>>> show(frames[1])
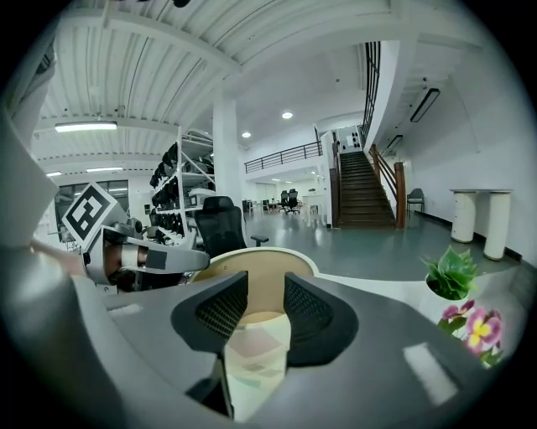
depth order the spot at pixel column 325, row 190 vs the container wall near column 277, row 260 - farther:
The spot at pixel column 325, row 190.
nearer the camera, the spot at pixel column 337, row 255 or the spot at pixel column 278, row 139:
The spot at pixel column 337, row 255.
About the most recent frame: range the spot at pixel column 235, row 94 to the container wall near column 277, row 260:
7.2 ft.
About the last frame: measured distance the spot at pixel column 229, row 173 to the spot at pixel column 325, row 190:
6.9 ft.
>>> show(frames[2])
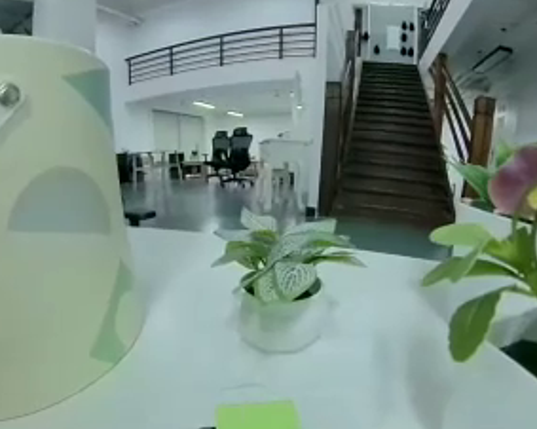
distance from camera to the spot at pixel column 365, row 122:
12.0 ft.
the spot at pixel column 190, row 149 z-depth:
18.1 ft.
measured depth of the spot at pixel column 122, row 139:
18.3 ft.
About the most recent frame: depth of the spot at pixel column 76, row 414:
0.4 ft.
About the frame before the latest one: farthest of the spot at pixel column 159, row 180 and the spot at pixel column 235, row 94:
The spot at pixel column 159, row 180.
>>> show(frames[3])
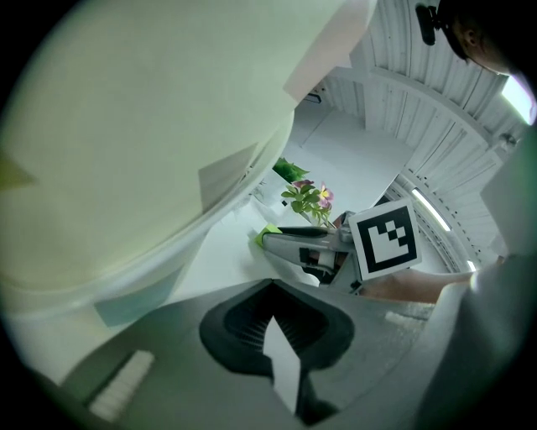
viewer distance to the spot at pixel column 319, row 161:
7.5 ft.
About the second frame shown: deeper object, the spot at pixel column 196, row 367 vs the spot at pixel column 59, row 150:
The spot at pixel column 196, row 367.
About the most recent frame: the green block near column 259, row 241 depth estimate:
0.7 ft.
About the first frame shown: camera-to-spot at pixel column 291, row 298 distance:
0.3 ft.
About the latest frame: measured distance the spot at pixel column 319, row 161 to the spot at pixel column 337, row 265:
8.5 ft.
